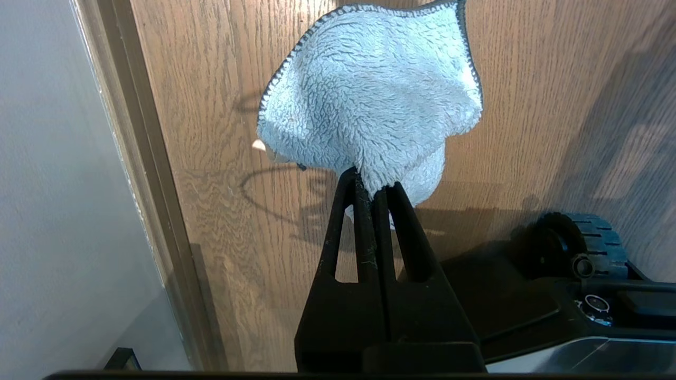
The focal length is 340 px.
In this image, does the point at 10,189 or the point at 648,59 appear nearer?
the point at 10,189

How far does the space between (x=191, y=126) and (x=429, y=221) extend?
15.08 inches

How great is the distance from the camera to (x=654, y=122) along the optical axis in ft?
1.516

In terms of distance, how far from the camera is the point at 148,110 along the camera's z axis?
1.462 ft

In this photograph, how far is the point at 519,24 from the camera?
404 mm

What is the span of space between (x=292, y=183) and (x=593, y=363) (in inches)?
16.40

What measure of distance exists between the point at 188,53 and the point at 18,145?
8.28 inches

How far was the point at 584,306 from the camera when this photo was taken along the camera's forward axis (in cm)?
35.7

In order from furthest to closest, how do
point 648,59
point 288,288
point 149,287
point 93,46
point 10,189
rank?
point 288,288 → point 149,287 → point 648,59 → point 93,46 → point 10,189

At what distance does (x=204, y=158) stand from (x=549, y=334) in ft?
1.566

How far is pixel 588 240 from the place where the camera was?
43.9cm

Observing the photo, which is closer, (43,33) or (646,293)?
(43,33)

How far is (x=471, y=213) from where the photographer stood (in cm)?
54.6

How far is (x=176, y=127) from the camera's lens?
0.478 meters

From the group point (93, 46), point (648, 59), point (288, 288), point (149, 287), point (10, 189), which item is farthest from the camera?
point (288, 288)

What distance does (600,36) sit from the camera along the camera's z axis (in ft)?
1.341

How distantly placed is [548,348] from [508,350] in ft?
0.123

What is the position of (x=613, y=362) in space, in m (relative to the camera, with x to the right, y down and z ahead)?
(0.273, 0.166, 0.342)

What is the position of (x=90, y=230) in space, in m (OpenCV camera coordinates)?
(-0.277, 0.039, 0.380)

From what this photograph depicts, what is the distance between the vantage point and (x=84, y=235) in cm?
36.9

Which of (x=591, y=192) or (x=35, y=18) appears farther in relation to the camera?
(x=591, y=192)

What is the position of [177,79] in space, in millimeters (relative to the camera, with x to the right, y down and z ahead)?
(-210, -151, 442)

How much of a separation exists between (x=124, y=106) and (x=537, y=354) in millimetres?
523
